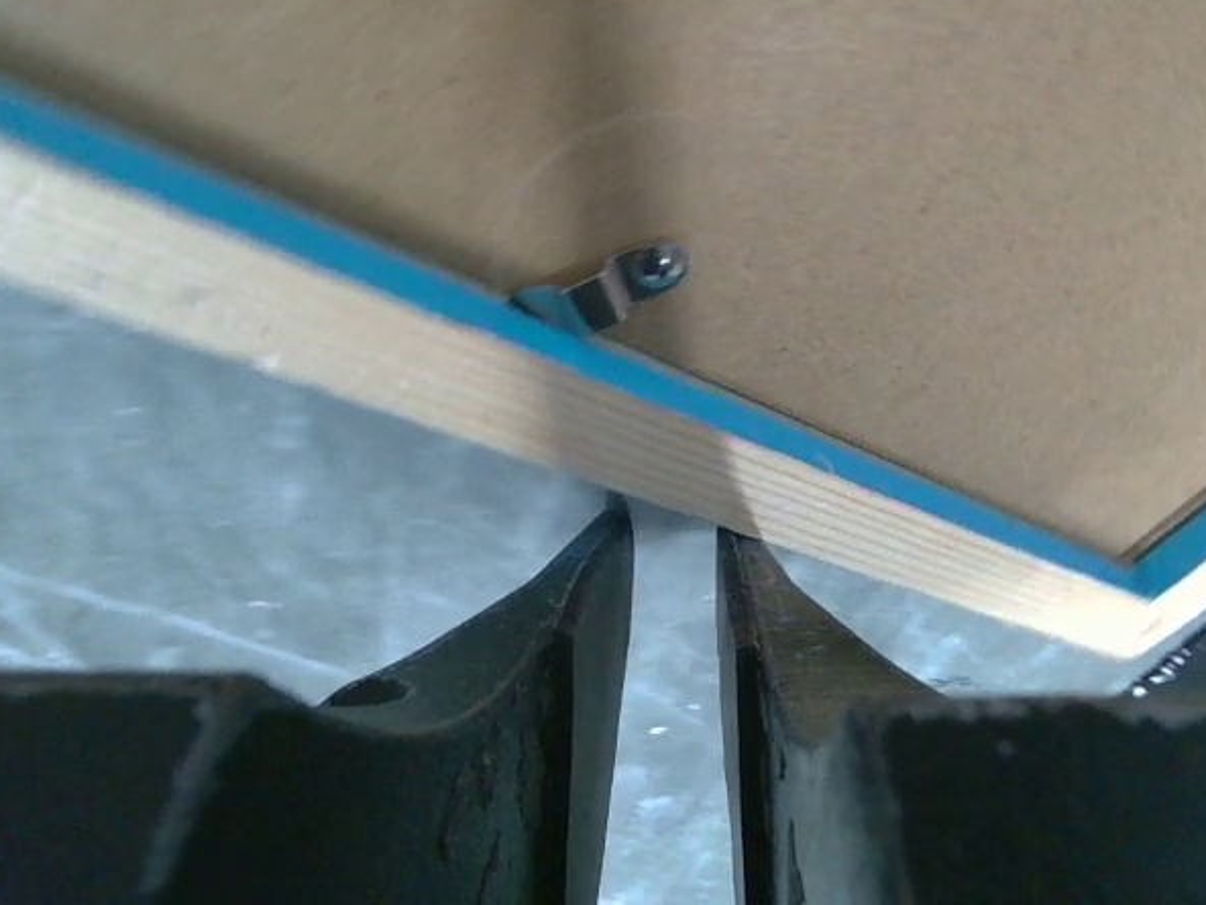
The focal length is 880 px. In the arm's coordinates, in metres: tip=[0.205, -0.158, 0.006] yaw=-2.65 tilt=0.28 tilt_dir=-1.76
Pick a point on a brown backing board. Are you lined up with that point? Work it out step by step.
Brown backing board: at (1078, 176)
Where the gripper would land: (668, 514)
Offset right in the image ≈ 0.059 m
Offset up in the image ≈ 0.057 m
Image right, in the arm's axes = (cos(yaw), sin(yaw)) = (cos(-2.65), sin(-2.65)) = (-0.882, -0.472)
Image up, in the arm's axes = (-sin(yaw), cos(yaw)) = (0.472, -0.882)
Move = offset right × image right + offset up × image up = 0.059 × (-0.882, -0.472) + 0.057 × (0.472, -0.882) = (-0.025, -0.078) m
New position = tip + move = (0.205, -0.158) + (-0.025, -0.078) = (0.180, -0.236) m
Length of the move = √((-0.025)² + (-0.078)²) = 0.082 m
Lined up (within 0.02 m)? 0.082 ≥ 0.02, so no
